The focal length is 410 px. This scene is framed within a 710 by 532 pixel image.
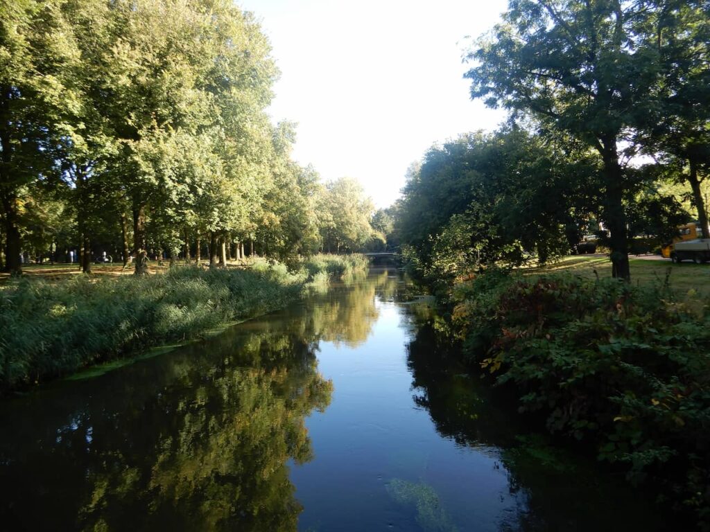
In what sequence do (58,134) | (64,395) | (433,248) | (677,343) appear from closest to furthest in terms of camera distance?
(677,343) → (64,395) → (58,134) → (433,248)

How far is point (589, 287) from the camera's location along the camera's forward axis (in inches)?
302

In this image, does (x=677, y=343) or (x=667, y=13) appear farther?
(x=667, y=13)

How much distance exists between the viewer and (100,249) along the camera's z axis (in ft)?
187

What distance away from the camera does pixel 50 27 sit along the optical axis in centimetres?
1595

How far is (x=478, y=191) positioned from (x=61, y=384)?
18820mm

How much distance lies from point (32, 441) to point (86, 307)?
17.0 feet

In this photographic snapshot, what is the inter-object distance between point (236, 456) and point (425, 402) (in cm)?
395

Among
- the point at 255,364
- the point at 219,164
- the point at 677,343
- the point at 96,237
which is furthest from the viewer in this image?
the point at 96,237

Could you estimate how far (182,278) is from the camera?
1697 centimetres

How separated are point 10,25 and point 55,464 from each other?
50.6 feet

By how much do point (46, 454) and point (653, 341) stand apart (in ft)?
28.7

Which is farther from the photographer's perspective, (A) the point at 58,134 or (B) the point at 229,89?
(B) the point at 229,89

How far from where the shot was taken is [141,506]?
4.78m

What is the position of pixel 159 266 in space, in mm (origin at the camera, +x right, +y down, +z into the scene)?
(-13606, 24, 28438)

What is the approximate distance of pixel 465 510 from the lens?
459 centimetres

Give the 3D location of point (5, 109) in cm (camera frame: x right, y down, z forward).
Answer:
(-1491, -671, 1748)

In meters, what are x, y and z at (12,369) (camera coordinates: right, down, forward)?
(-7.11, 2.15, 8.49)

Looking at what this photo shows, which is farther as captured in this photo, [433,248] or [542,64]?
[433,248]

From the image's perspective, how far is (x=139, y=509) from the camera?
4.73 meters

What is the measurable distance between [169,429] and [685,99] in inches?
590

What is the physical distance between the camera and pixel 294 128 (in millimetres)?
30484

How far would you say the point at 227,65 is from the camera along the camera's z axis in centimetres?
2064
